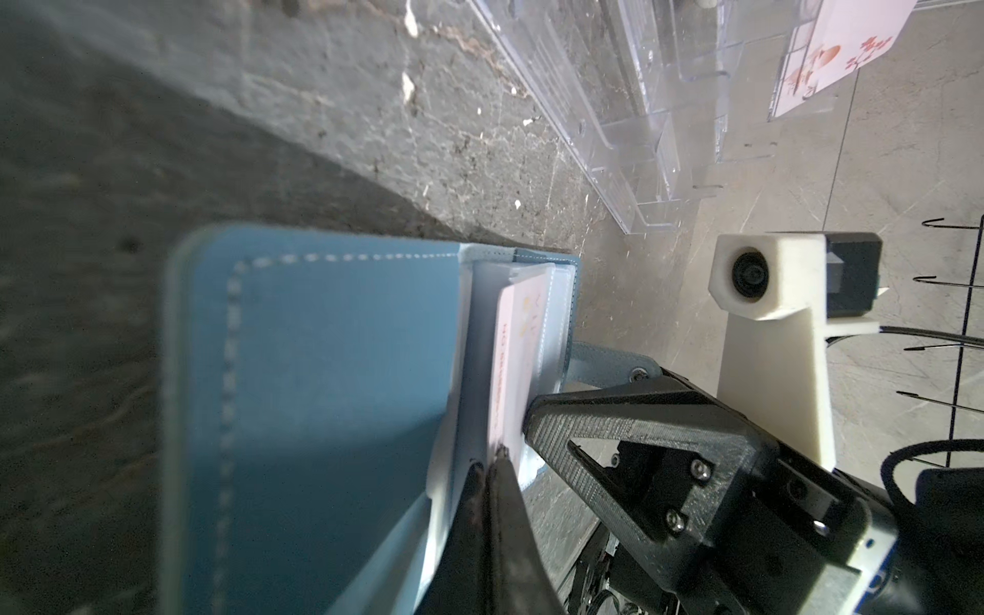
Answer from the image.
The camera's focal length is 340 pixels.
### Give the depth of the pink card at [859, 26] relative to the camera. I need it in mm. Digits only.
164

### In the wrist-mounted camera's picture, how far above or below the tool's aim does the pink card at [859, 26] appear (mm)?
120 up

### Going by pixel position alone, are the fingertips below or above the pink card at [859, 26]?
below

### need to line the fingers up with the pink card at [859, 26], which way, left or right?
right

